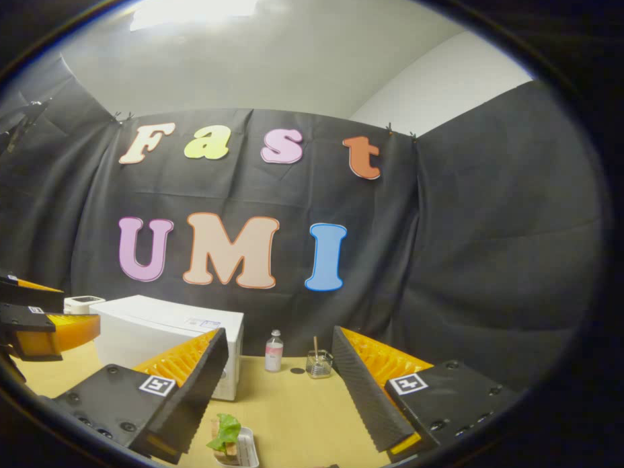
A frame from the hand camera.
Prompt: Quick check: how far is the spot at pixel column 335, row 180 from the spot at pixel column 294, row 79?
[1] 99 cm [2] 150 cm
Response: 2

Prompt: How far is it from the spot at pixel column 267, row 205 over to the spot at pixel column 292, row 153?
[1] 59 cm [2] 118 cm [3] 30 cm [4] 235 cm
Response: 3

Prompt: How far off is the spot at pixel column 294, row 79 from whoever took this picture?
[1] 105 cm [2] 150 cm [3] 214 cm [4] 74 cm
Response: 2

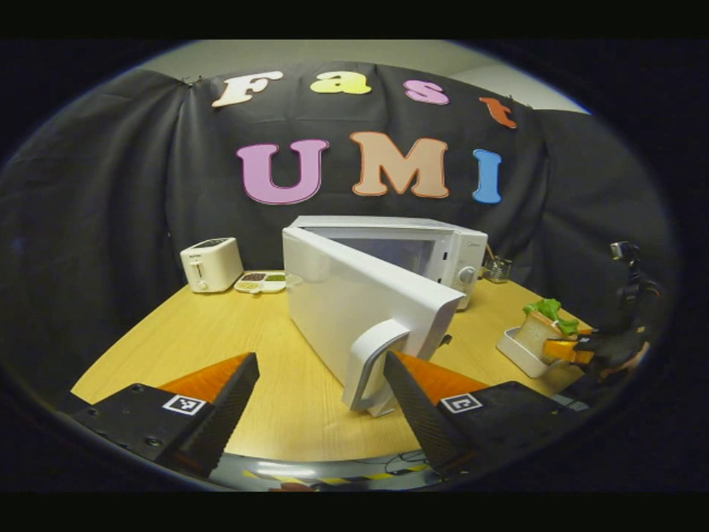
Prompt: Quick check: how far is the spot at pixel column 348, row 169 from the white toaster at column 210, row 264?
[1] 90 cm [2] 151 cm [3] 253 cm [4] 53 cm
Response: 4

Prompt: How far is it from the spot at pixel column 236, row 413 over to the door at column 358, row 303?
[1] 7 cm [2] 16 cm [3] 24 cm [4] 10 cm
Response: 2

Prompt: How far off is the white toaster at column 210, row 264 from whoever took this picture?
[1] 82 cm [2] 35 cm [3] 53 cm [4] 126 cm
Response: 3

